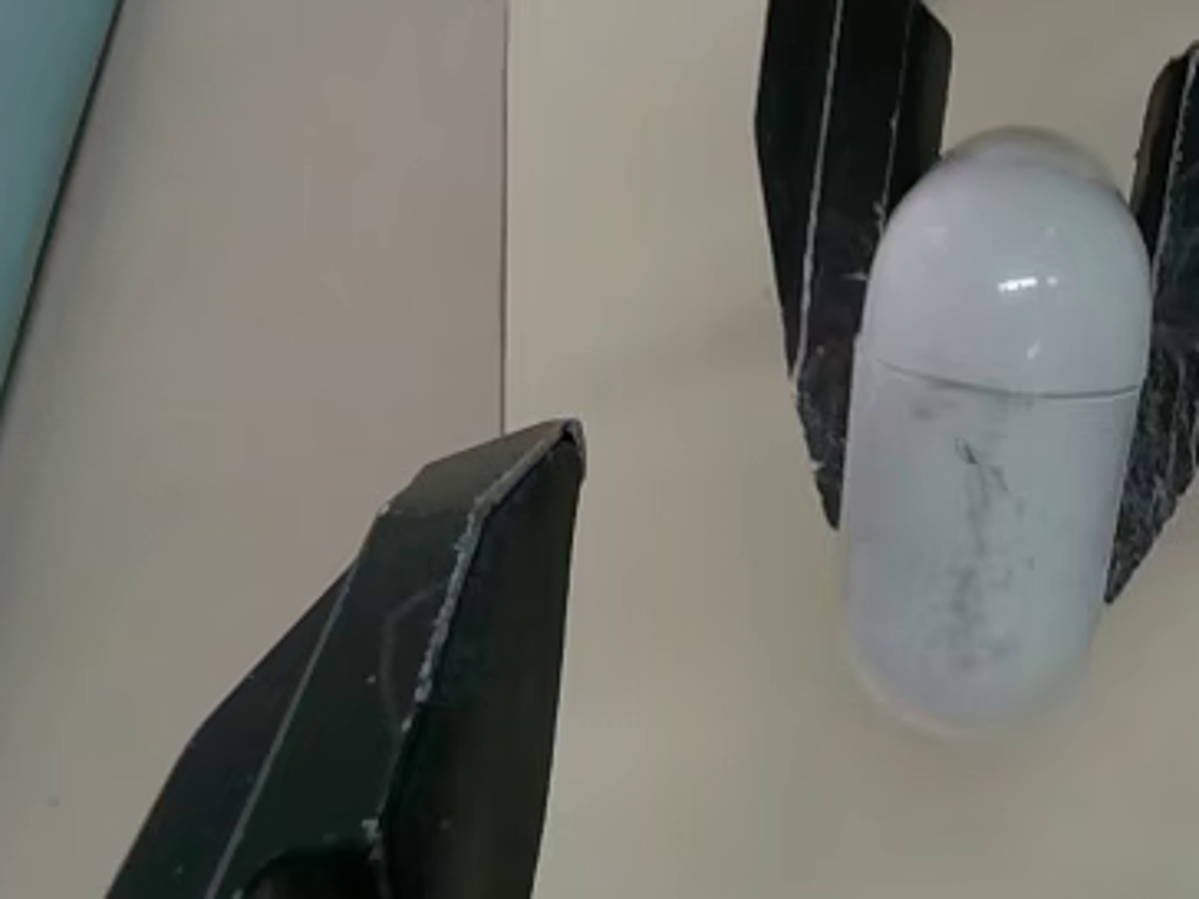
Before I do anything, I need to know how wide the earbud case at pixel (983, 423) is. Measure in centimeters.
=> Approximately 2.2 centimeters
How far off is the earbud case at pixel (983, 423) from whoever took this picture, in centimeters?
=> Approximately 9.5 centimeters
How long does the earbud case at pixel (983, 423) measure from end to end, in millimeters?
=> Approximately 49 millimeters
